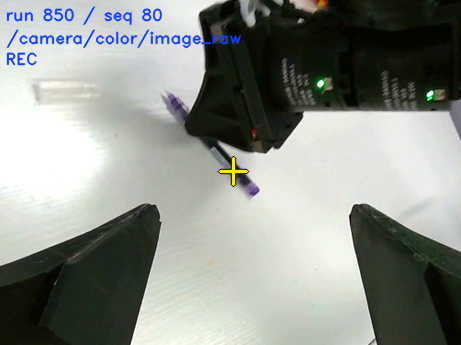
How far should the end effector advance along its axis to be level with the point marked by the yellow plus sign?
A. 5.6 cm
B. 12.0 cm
B.

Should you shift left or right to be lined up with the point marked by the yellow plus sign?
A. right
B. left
B.

